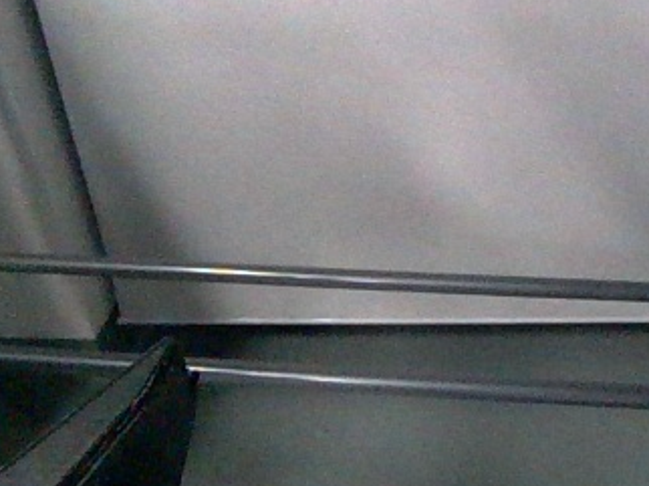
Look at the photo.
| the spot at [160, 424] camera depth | 96 mm |
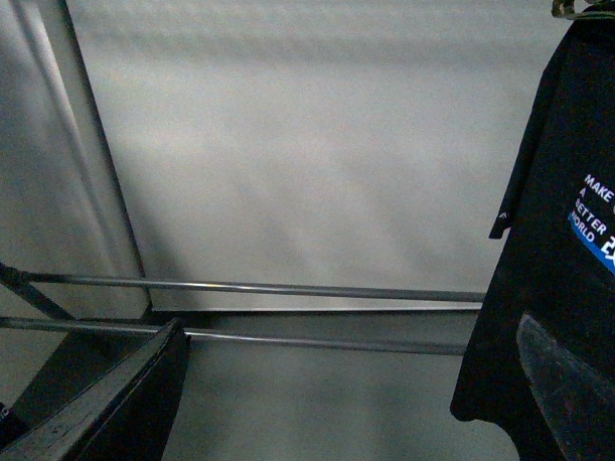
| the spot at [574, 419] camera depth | 80 mm |
